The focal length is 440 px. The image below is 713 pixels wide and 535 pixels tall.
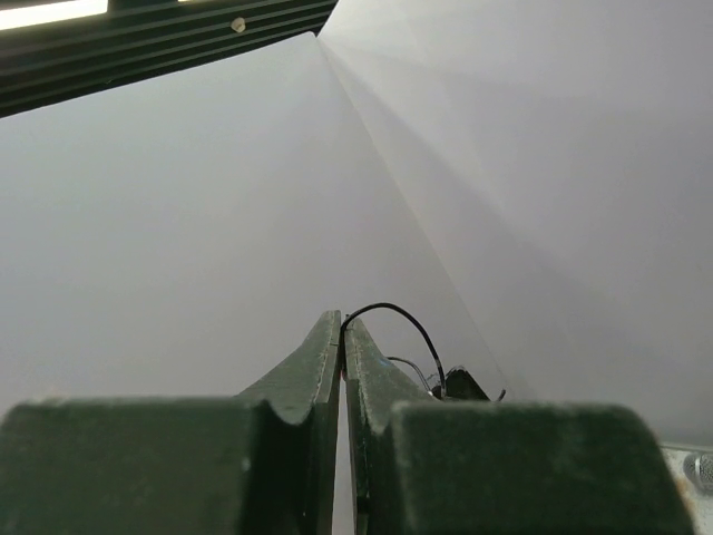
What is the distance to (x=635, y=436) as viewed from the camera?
0.106 ft

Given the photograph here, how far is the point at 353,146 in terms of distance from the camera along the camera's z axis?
35.63 inches

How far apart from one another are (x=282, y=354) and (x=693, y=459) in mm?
646

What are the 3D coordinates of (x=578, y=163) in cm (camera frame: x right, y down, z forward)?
(33.8, -15.8, 63.5)

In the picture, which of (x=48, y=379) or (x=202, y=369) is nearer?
(x=48, y=379)

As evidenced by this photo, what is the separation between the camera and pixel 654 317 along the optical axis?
0.68m

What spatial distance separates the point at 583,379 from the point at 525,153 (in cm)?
46.5

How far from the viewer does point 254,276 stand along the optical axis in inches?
29.10

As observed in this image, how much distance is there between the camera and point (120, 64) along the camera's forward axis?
2593mm

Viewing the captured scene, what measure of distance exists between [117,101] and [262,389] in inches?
29.08

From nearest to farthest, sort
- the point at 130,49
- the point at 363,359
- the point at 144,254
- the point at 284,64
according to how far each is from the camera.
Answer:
1. the point at 363,359
2. the point at 144,254
3. the point at 284,64
4. the point at 130,49

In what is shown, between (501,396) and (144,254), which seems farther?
(501,396)

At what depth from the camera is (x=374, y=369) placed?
0.09 meters

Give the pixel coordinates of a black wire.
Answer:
(426, 337)

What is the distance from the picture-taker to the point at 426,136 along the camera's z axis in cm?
81.7

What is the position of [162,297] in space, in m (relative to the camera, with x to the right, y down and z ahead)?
(-0.279, 0.038, 0.655)

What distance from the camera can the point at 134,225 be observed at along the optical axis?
2.142ft

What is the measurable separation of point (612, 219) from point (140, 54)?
283.9cm
